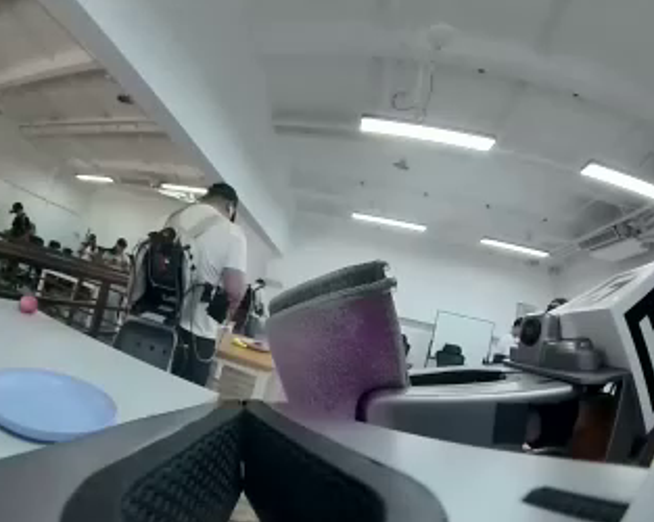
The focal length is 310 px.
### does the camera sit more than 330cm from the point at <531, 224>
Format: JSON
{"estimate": true}

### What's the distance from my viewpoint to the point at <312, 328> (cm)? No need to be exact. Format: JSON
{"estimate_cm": 16}

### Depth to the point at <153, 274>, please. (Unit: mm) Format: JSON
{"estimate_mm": 1233}

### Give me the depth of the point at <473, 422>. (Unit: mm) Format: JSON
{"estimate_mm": 137}

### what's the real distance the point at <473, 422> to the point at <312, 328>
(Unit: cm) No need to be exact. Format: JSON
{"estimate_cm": 9}

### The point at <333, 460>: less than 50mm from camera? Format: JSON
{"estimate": false}

